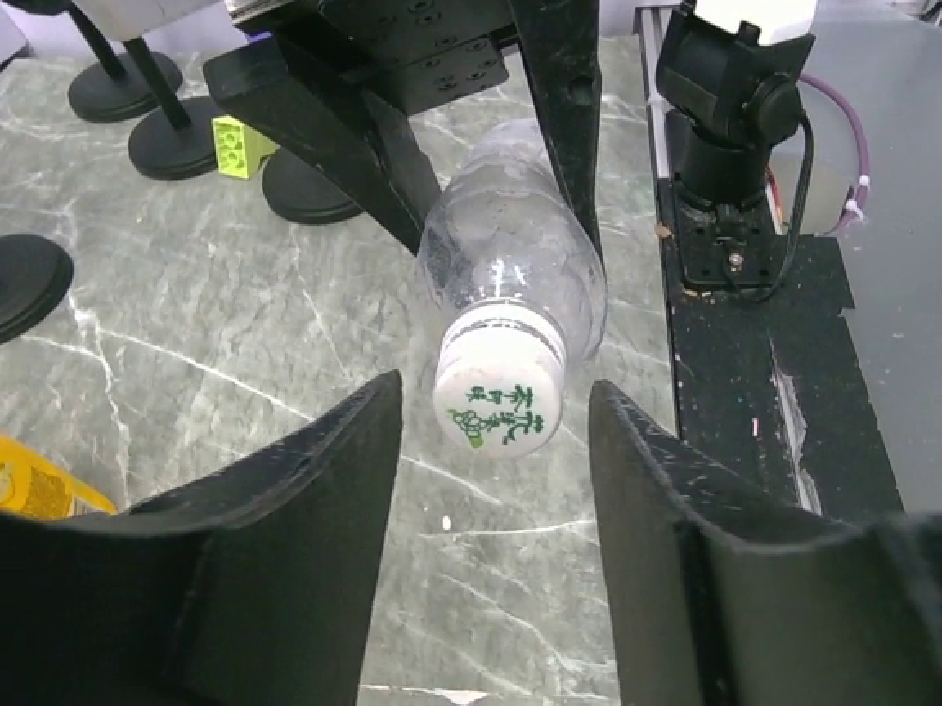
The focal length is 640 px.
Query: In 'from the camera, the yellow bottle at pixel (41, 492) is on the ___ of the cap at pixel (502, 353)', which option is incorrect, left or right?
1: right
2: left
Result: 1
Query: For a person standing opposite the camera and facing it, which side of the cap at pixel (502, 353) is the yellow bottle at pixel (41, 492) on from their point of view, right or left?
1: right
2: left
Result: 1
